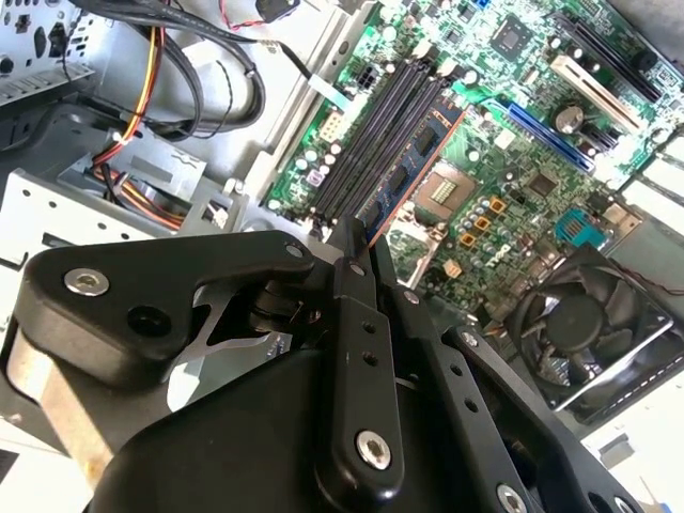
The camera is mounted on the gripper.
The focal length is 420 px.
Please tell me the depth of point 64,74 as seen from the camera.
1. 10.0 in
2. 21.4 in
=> 1
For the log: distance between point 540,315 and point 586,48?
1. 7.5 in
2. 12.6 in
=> 1
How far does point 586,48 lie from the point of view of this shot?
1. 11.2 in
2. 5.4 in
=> 1
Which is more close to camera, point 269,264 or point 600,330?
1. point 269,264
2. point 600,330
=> 1
